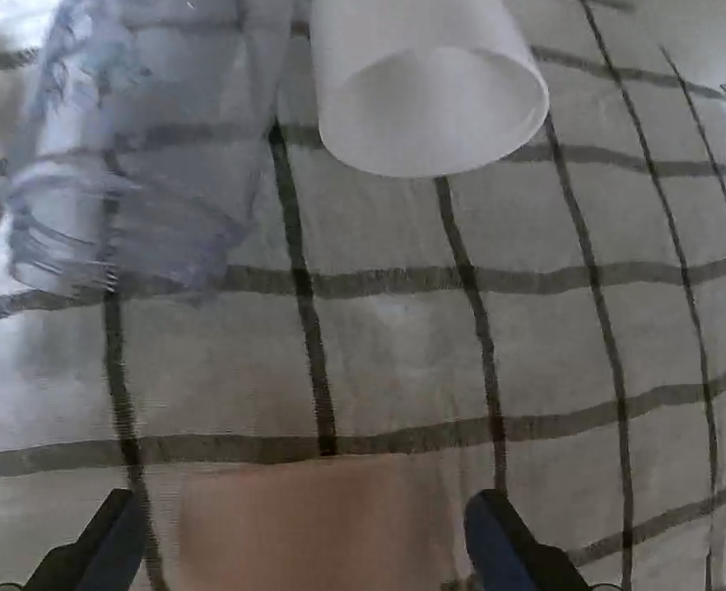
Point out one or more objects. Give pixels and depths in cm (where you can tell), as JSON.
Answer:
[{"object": "bluish clear tumbler", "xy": [155, 93]}, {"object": "frosted white cup", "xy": [419, 60], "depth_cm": 12.0}]

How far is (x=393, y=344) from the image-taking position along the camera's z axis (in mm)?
161

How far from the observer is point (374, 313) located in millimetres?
162

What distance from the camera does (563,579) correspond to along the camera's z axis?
0.243 feet

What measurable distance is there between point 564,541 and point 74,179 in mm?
191

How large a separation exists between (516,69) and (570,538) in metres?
0.16

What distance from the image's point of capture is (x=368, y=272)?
0.17m

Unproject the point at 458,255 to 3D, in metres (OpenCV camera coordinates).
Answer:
(0.033, -0.014, 0.174)

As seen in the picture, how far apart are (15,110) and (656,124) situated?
0.29 m

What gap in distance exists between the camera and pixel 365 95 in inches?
5.17

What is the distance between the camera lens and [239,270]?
0.507ft

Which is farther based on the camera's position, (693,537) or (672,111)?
(672,111)

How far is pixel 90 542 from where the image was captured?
0.253 ft

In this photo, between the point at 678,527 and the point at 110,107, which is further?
the point at 678,527

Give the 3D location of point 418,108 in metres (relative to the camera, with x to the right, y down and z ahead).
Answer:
(0.017, -0.055, 0.142)

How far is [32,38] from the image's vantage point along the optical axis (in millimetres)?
155

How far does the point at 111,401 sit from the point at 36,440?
2.9 centimetres

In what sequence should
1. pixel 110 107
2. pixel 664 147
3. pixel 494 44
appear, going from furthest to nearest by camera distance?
pixel 664 147 > pixel 494 44 > pixel 110 107
